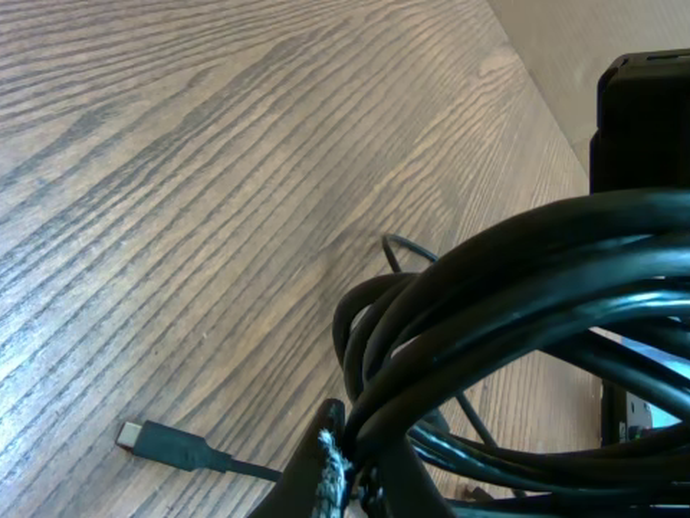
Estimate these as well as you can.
Query: Of the two, pixel (x=496, y=278) and pixel (x=127, y=242), which one is farther back? Answer in JSON.
Result: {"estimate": "pixel (x=127, y=242)"}
Query: Camera distance of pixel (x=434, y=281), in inches? Answer in JSON.
Result: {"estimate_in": 3.1}
Query: Compute the depth of pixel (x=5, y=20) in camera coordinates. (Unit: inches) Answer in JSON.
Result: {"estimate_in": 7.7}
